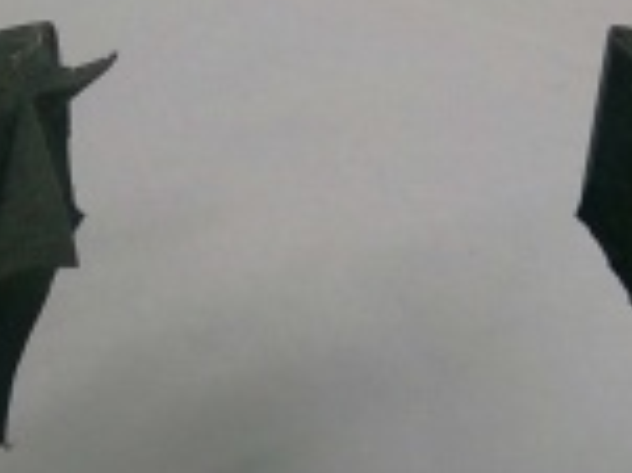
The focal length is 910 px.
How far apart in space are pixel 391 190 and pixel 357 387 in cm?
4.0

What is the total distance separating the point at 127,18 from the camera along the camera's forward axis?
185 millimetres

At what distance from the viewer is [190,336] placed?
0.145m

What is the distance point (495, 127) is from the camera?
181mm

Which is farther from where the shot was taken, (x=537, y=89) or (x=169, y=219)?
(x=537, y=89)

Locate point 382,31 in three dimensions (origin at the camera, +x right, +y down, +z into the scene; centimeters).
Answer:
(1.4, -4.4, 19.4)

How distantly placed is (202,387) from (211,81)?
6.6cm

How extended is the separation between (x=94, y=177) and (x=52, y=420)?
0.046 metres

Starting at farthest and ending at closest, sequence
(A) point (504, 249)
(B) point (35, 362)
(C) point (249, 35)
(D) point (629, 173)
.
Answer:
(C) point (249, 35)
(A) point (504, 249)
(B) point (35, 362)
(D) point (629, 173)

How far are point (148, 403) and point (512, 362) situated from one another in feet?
0.191

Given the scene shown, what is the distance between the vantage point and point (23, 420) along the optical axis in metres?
0.133

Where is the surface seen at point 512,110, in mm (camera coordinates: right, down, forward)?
(40, -26, 185)

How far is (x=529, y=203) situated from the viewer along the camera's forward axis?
0.171 m

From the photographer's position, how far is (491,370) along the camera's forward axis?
0.489 feet

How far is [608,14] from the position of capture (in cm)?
20.8

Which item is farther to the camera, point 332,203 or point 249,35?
point 249,35

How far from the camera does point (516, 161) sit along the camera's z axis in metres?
0.177

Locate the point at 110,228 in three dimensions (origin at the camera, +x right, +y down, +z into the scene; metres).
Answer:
(-0.035, -0.002, 0.155)

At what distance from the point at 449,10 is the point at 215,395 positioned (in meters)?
0.107

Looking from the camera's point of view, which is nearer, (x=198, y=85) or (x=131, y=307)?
(x=131, y=307)

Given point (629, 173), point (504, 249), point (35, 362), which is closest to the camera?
point (629, 173)

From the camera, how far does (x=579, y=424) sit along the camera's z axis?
146 mm
